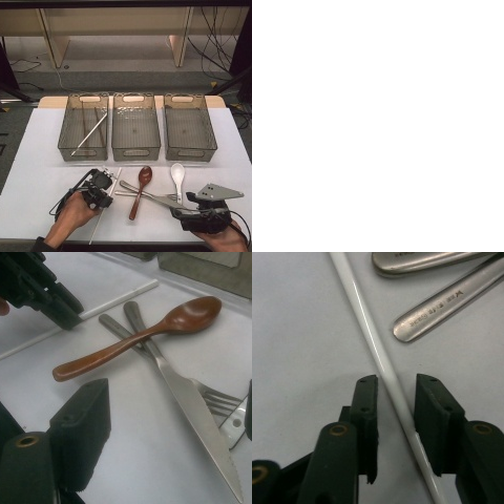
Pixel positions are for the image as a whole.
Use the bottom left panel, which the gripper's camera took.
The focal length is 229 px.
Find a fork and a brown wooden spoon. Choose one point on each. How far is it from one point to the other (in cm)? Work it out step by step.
Fork: pixel (215, 399), depth ≈ 19.3 cm
Brown wooden spoon: pixel (145, 337), depth ≈ 22.2 cm
Gap across the image ≈ 8.4 cm
Depth gap = 22.2 - 19.3 = 2.9 cm
Total distance = √(gap across the image² + depth gap²) = √(8.4² + 2.9²) = 8.9 cm
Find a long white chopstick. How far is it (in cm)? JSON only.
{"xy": [115, 299], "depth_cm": 28.7}
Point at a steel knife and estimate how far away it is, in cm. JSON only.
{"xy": [192, 409], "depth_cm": 17.3}
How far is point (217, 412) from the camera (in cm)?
18.6
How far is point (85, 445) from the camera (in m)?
0.072
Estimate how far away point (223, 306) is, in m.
0.258
